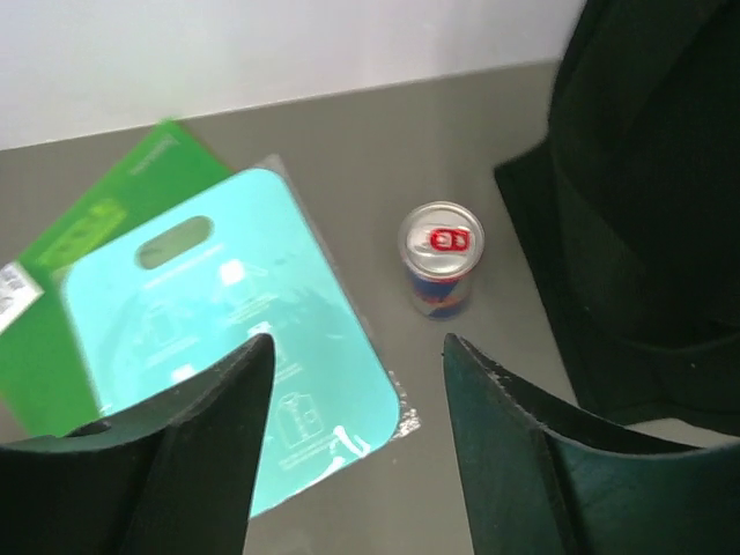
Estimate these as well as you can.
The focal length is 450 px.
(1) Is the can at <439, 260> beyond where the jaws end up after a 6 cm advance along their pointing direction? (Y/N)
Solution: Y.
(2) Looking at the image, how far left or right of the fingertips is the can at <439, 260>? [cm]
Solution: Right by 4.8 cm.
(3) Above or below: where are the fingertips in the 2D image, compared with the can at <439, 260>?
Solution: Below.
